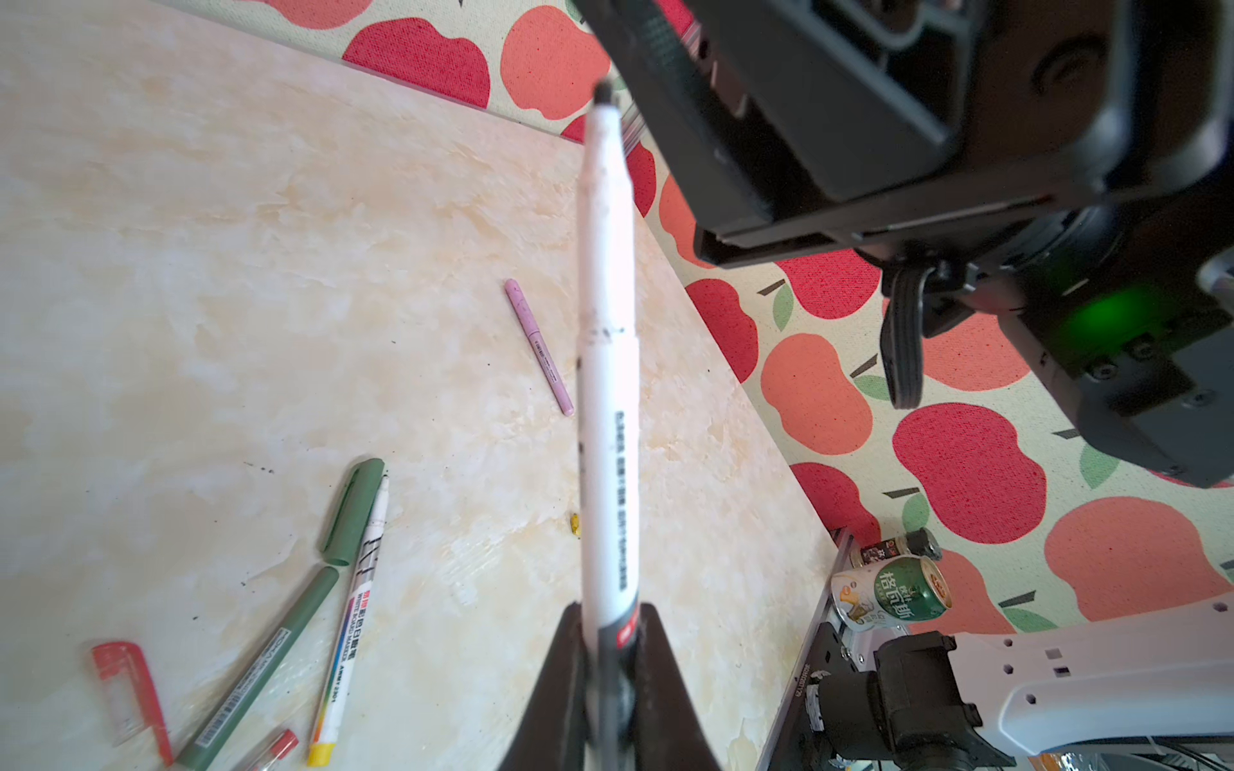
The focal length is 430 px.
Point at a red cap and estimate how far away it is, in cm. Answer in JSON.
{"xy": [130, 694], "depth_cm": 17.2}
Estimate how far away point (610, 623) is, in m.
0.075
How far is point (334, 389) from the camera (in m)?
0.279
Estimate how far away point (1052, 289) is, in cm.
14.2
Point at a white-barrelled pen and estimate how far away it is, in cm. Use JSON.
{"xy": [605, 335], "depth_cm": 6.5}
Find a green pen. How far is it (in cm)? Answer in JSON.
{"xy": [261, 667], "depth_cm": 19.4}
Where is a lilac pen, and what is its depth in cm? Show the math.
Pixel: (537, 347)
Endpoints: (508, 278), (570, 416)
Span in pixels = sqrt((570 - 508)^2 + (416 - 278)^2) = 151 px
Real span ≈ 14.1 cm
Distance = focal length * real span / span in pixels = 430 * 14.1 / 151 = 40.2 cm
